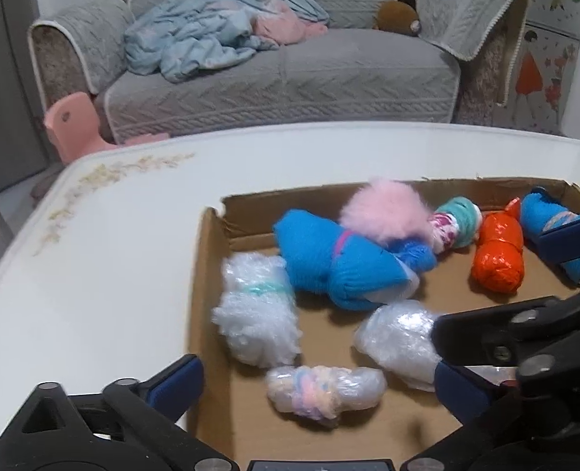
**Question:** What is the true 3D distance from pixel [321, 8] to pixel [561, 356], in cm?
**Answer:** approx 163.4 cm

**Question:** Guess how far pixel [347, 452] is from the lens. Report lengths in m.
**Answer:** Estimated at 0.165 m.

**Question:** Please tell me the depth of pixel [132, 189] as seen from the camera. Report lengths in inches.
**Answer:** That's 15.5 in.

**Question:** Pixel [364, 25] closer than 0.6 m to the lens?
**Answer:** no

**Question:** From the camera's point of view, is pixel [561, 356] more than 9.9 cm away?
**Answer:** no

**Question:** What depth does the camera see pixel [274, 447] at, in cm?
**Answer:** It's 17.2 cm away.

